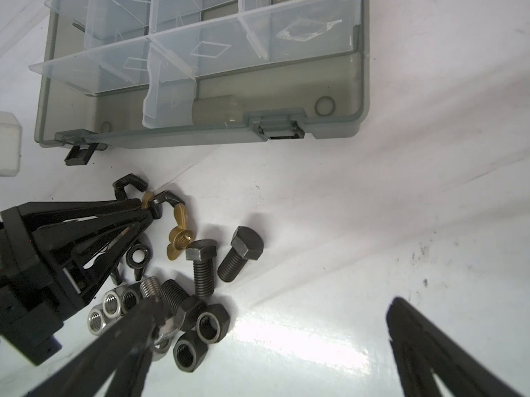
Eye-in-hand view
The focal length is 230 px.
the black nut at [190, 349] side relative to gripper (left/right) = left
the grey organiser box at [186, 61] side relative to gripper (left/right) = left
forward gap from the fingertips along the gripper's axis to the black nut at [190, 349] (m) = 0.052
TCP to the grey organiser box at [186, 61] along tool axis (m) = 0.157
